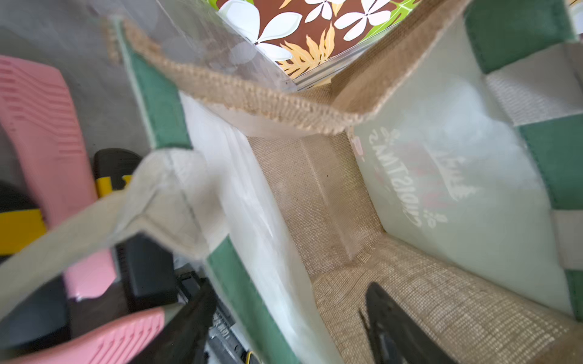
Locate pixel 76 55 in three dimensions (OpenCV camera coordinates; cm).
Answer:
(-16.5, -9.1, 15.7)

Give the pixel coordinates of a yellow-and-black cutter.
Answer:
(19, 227)

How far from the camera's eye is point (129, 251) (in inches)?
5.63

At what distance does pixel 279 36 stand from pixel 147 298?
1.701 feet

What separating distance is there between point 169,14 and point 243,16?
0.196 metres

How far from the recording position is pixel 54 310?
0.110m

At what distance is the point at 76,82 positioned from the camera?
15.3 centimetres

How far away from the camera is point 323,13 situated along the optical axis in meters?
0.442

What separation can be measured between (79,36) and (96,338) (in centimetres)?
20.4

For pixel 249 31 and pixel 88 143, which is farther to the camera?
pixel 249 31

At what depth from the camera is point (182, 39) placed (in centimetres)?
25.8

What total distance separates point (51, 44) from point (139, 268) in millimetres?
163

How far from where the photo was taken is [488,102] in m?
0.114

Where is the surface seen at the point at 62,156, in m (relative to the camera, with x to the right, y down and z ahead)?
(-0.144, -0.014, 0.128)

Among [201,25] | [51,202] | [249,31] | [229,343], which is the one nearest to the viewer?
[51,202]

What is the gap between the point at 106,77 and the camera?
0.562ft

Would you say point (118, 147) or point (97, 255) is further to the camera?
point (118, 147)

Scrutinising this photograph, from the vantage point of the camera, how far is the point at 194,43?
10.89 inches
